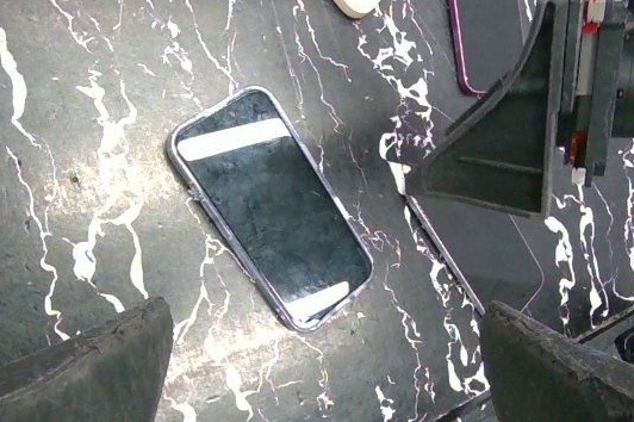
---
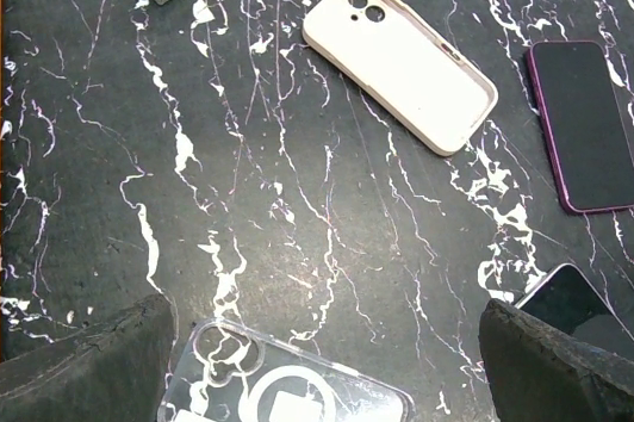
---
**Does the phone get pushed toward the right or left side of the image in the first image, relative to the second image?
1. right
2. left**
2. left

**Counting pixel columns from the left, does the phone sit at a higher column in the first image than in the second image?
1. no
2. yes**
1. no

